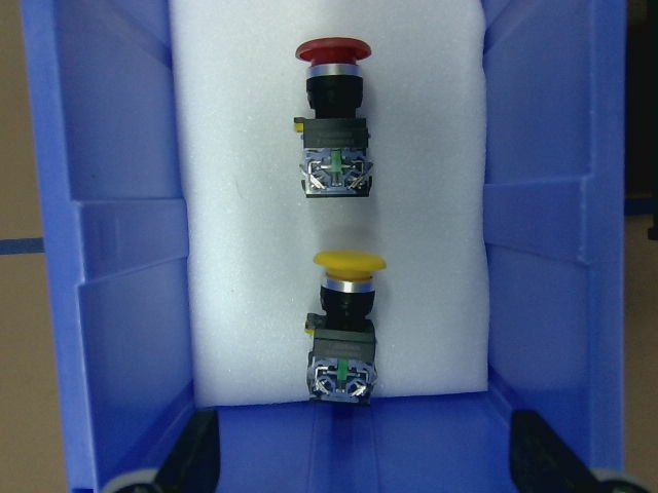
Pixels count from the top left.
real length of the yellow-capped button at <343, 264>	3.4 centimetres
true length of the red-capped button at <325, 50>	3.7 centimetres
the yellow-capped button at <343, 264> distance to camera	24.6 centimetres
